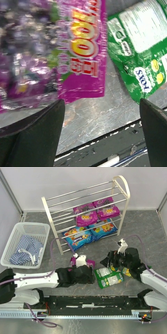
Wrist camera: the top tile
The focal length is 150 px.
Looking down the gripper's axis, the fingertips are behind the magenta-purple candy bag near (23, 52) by 2 centimetres.
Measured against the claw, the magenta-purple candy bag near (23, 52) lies left.
